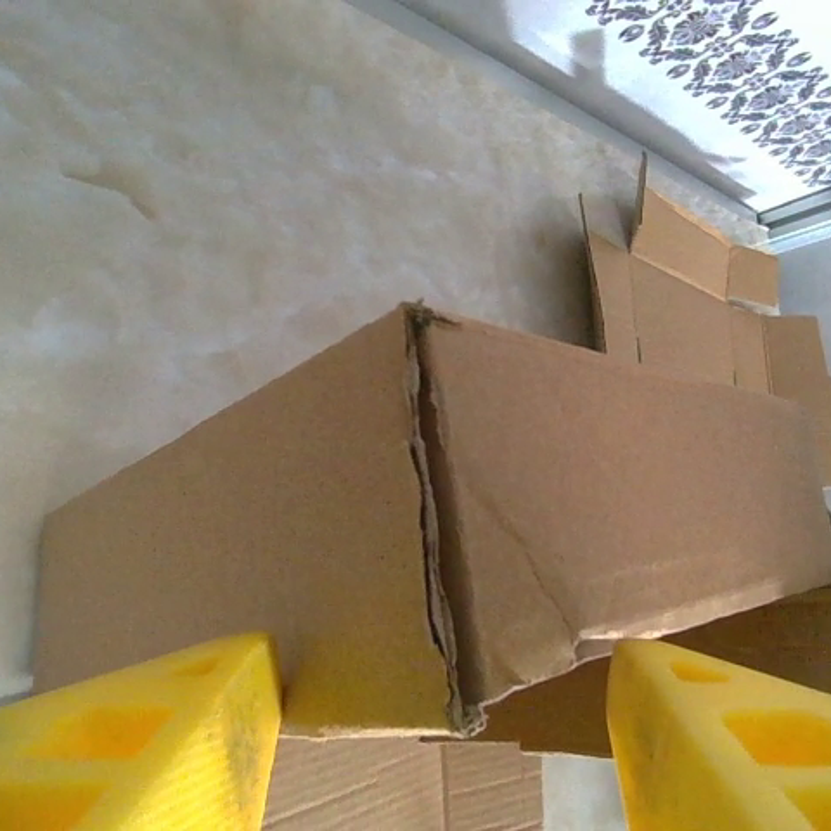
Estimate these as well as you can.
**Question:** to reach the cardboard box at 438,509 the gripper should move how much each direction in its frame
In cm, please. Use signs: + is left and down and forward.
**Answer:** [0.1, -2.3, 0.5]

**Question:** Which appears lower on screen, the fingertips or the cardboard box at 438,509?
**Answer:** the fingertips

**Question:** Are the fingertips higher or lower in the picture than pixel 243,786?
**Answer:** higher

